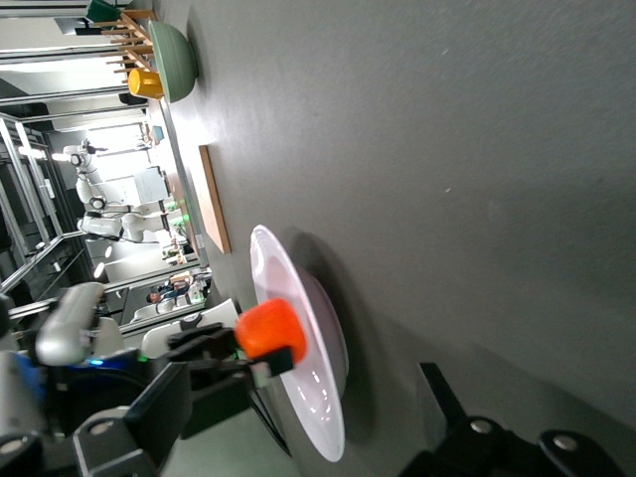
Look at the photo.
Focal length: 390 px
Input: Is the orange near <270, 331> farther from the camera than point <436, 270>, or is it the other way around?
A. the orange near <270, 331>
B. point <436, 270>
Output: A. the orange near <270, 331>
